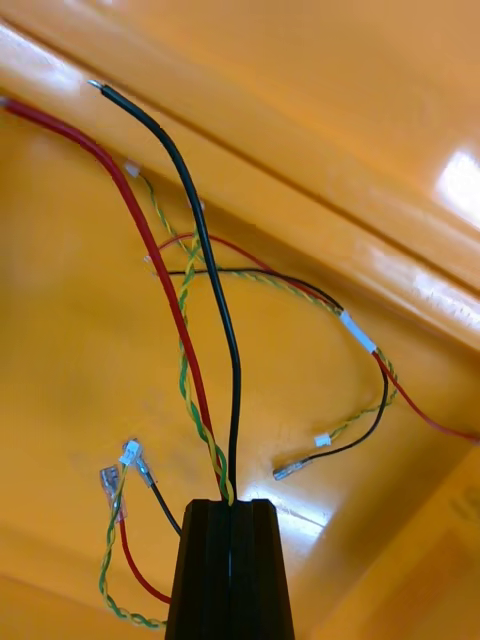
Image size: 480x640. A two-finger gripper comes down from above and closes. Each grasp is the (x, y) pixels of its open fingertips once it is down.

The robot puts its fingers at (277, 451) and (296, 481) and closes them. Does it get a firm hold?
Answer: Yes

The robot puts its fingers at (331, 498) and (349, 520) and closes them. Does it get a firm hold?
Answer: No

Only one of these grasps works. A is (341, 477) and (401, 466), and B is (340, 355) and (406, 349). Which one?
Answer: B

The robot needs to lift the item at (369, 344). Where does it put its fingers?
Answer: [[349, 375], [422, 364]]

